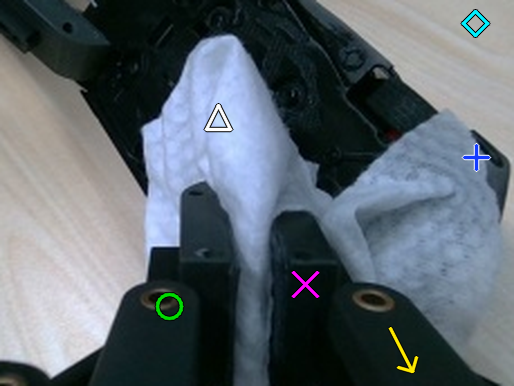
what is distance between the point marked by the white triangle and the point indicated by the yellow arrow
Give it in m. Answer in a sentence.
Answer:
I'd say 0.052 m.
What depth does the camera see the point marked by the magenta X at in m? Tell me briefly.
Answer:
Around 0.075 m.
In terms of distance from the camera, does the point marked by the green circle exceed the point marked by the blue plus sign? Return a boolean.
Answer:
False
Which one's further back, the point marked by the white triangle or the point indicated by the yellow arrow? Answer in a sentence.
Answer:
The point marked by the white triangle lies farther out.
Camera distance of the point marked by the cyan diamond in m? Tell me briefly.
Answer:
0.176 m.
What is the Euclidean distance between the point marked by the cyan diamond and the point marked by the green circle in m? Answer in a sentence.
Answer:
They're about 0.157 m apart.
